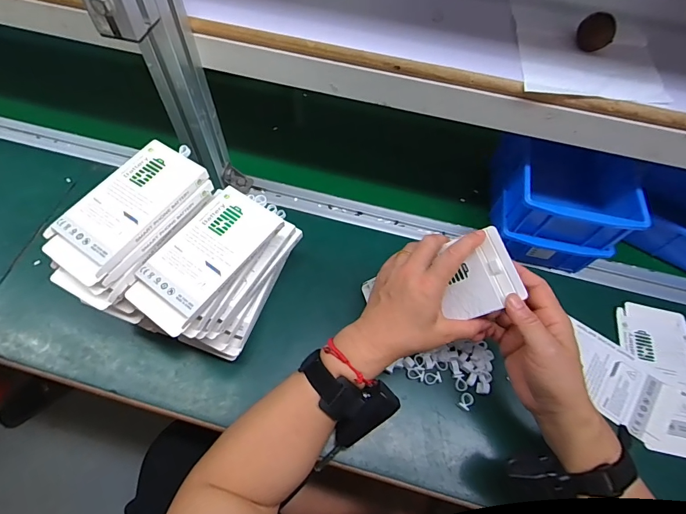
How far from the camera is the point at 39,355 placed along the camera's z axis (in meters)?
0.433

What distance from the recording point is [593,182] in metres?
0.492

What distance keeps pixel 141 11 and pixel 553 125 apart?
392 mm

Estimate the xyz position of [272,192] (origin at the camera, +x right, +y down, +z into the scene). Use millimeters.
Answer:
(-107, -96, 573)

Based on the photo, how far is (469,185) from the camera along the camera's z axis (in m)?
0.597

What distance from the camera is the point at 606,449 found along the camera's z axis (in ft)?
1.105

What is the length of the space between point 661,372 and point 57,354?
700 mm

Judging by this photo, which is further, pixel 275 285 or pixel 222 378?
pixel 275 285

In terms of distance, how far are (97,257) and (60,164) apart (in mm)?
334

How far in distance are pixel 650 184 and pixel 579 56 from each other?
0.997 ft

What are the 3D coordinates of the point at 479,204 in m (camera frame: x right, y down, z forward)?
(0.202, -0.078, 0.585)

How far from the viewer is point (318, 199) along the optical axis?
0.573 m

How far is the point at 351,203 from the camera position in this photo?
0.572 m

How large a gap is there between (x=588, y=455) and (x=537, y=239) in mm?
237

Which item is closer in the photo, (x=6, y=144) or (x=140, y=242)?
(x=140, y=242)

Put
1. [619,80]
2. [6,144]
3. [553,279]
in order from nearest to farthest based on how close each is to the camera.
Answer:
[619,80] < [553,279] < [6,144]

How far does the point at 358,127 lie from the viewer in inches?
24.30

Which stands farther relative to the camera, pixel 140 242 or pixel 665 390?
pixel 665 390

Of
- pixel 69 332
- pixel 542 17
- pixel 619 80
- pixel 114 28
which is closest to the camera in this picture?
pixel 114 28

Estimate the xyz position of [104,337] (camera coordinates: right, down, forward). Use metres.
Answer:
(-0.285, 0.096, 0.450)

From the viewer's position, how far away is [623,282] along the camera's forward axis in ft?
1.736

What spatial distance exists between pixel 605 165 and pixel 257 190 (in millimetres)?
450

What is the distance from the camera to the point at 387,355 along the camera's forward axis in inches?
14.09
